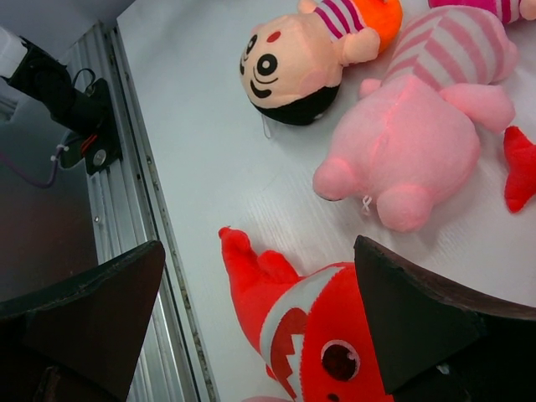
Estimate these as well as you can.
Input: State which side of the image the pink animal at pixel column 404, row 151 should be moved toward to align with the gripper.
Options: right | left
Output: left
Input: Which way along the image's horizontal axis does the pink animal at pixel column 404, row 151 need to go to meet the red shark at pixel column 520, row 151? Reply with left or right.
Options: left | right
Output: right
